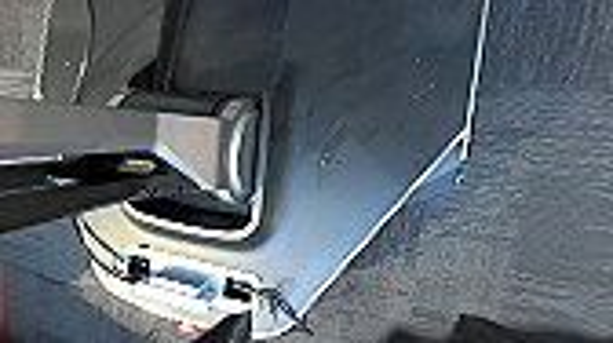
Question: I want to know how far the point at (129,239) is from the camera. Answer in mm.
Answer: About 464 mm from the camera.

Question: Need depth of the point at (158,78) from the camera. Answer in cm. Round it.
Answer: Depth: 46 cm.

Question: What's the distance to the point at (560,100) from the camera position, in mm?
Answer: Close to 556 mm.

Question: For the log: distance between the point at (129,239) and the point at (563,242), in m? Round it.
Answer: About 0.74 m apart.

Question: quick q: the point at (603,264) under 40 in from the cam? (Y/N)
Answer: Y

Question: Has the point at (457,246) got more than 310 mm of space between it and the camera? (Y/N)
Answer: Y

